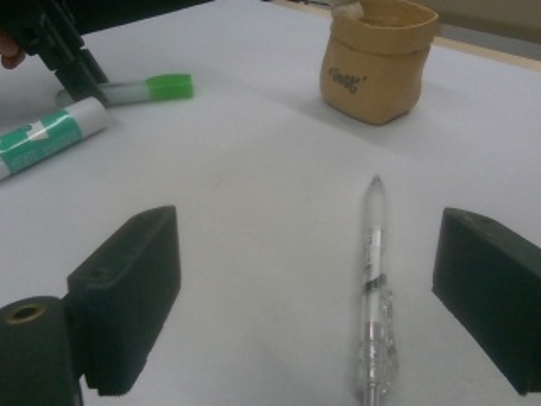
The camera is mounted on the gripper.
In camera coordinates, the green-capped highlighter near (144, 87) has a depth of 34 centimeters.
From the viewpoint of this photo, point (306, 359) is 16 centimeters away.
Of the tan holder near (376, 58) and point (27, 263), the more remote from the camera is the tan holder near (376, 58).
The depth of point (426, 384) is 15 centimeters.
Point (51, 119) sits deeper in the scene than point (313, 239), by 6 centimeters.
